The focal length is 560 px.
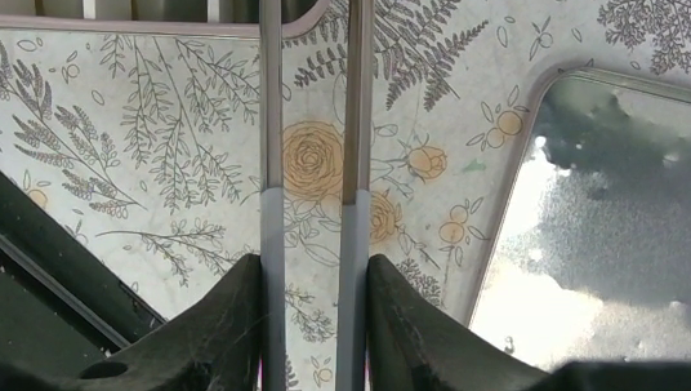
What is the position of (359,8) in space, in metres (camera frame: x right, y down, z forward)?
(0.003, -0.050, 0.150)

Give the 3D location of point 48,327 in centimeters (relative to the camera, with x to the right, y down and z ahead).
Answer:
(-15.7, 6.9, 28.4)

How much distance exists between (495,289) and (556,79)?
110 mm

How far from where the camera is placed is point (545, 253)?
0.961 ft

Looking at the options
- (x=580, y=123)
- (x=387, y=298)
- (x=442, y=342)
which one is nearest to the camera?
(x=442, y=342)

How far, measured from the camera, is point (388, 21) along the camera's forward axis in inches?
10.32

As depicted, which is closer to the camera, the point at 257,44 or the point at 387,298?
the point at 387,298

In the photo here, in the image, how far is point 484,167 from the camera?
28.1 centimetres

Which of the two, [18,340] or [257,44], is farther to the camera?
[18,340]

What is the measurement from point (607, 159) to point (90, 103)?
25.5cm

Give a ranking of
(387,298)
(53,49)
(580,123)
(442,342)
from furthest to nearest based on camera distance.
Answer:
(580,123)
(53,49)
(387,298)
(442,342)

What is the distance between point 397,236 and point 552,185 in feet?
0.268

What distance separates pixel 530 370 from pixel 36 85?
0.262m

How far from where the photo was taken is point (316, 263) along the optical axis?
286 millimetres

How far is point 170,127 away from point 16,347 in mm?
147

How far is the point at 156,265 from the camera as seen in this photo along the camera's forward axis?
0.923 feet

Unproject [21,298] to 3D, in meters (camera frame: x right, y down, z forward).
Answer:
(-0.169, 0.054, 0.280)

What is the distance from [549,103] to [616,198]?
0.061 m

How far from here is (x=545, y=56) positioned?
0.271m

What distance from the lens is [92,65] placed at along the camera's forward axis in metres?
0.258

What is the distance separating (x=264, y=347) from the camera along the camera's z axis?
11.7cm

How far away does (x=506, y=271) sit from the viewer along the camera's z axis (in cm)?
29.4
